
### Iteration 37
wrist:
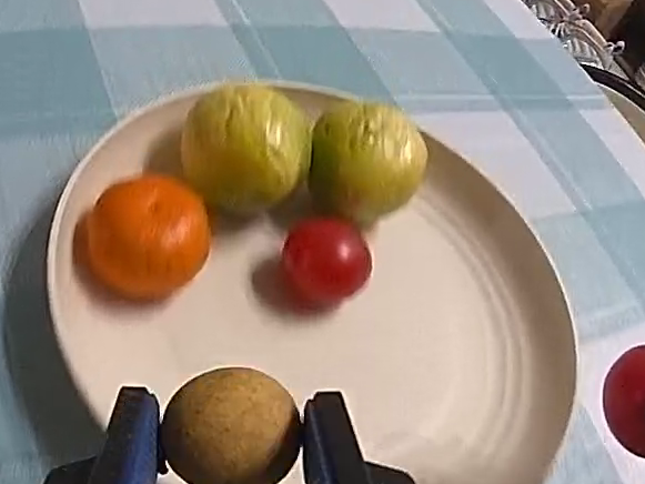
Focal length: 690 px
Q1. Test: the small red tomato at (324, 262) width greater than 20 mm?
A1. yes


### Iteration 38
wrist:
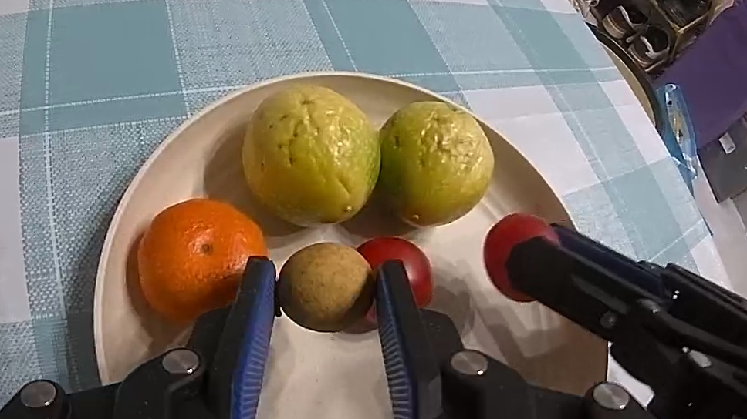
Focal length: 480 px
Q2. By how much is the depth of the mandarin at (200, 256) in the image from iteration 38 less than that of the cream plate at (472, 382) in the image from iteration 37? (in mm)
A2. 115 mm


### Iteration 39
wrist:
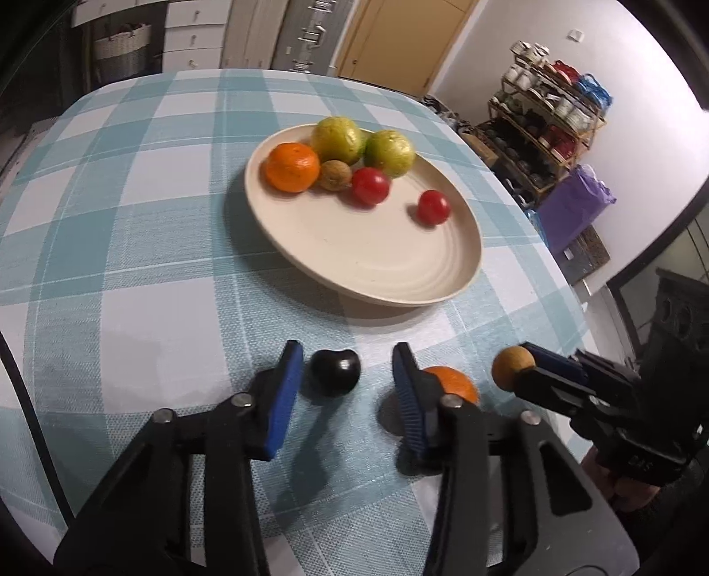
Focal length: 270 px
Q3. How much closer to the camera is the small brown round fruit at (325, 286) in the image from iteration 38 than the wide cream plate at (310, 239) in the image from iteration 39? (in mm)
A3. 66 mm

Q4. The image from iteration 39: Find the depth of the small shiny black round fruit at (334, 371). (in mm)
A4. about 122 mm

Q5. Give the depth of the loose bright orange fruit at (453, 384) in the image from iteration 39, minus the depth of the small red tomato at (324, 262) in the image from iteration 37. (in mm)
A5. -109 mm

